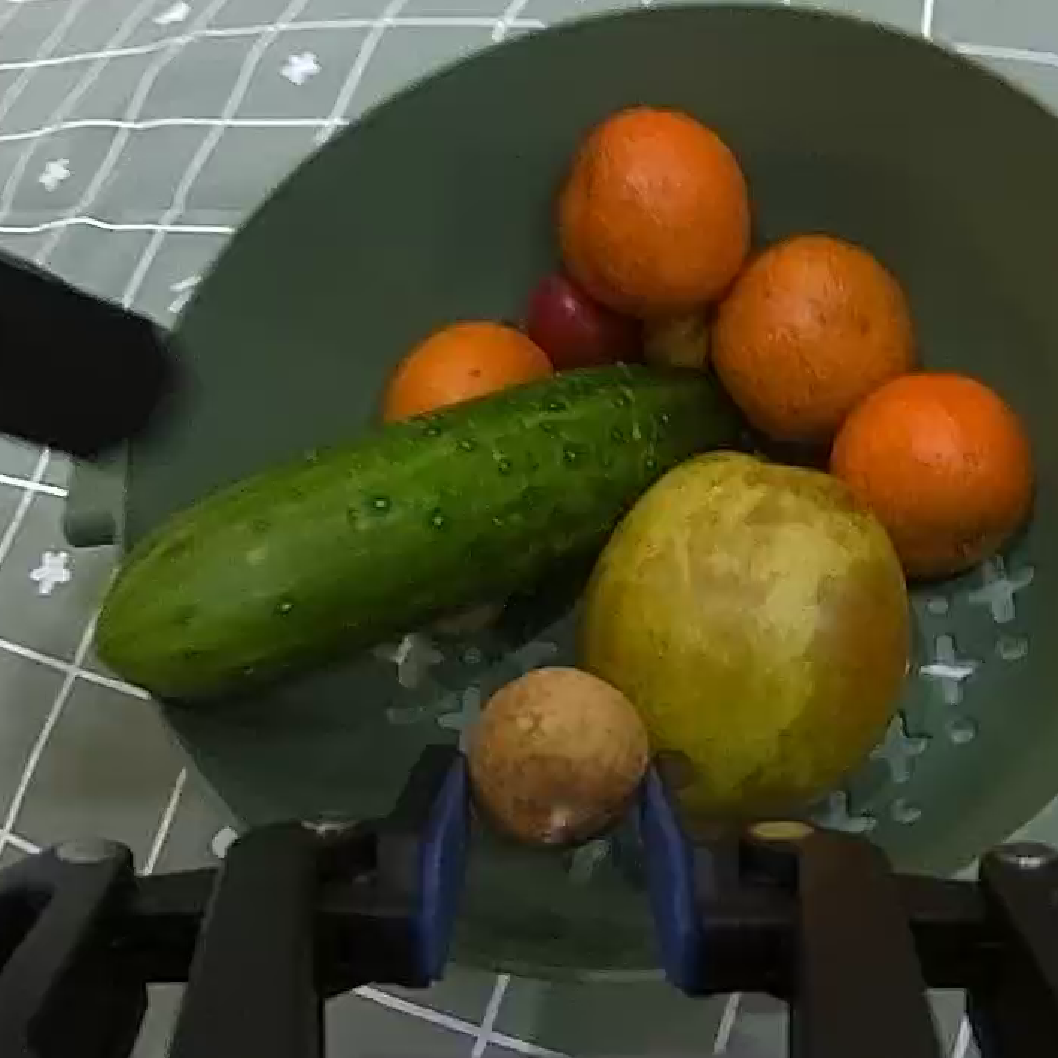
Which vertical direction in the image is the small brown fruit @ <558, 754> from the warty green cucumber? Answer up or down. -> down
To reach the yellow-green pear, does the small brown fruit @ <558, 754> need to go left or right, judging by the image? -> right
Would the warty green cucumber be too wide for fingers opened to 6.6 cm? -> no
Which horizontal direction in the frame leads the yellow-green pear to the warty green cucumber? -> left
